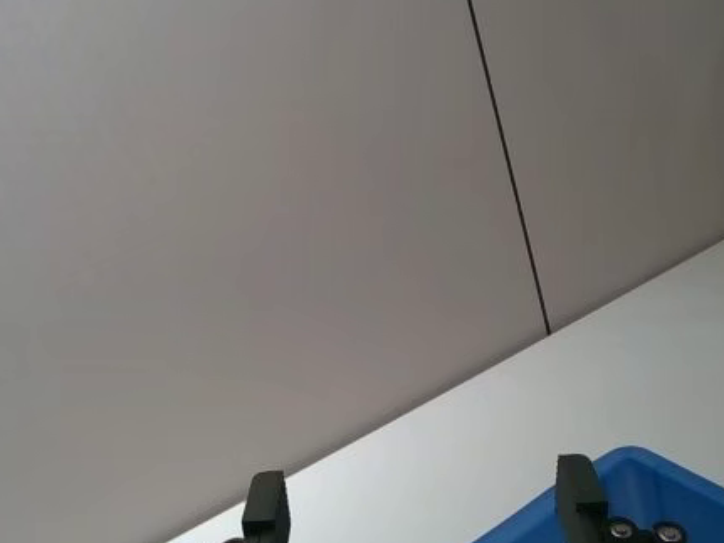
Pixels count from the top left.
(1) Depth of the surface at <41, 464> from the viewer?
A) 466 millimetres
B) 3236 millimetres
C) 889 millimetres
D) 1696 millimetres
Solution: A)
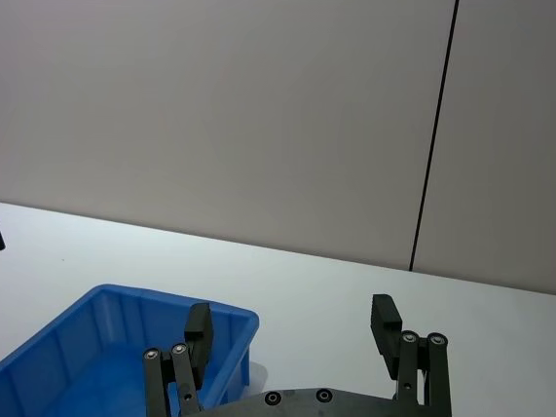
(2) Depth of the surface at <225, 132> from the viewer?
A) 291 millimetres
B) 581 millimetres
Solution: B)
